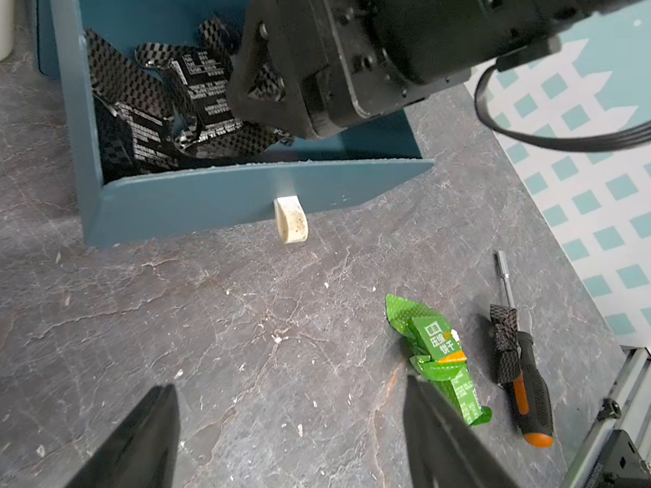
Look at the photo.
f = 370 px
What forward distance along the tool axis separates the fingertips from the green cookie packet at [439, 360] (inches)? 5.6 inches
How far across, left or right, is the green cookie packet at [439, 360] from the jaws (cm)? right 12.1 centimeters
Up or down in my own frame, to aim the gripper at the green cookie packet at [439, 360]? down
